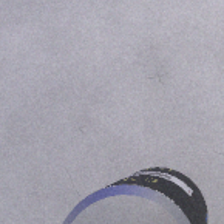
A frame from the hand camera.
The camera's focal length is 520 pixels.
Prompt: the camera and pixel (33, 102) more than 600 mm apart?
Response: No

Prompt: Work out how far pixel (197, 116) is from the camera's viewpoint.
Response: 348 mm

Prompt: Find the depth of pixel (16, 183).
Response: 373 mm

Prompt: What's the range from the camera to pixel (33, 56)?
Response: 374 mm

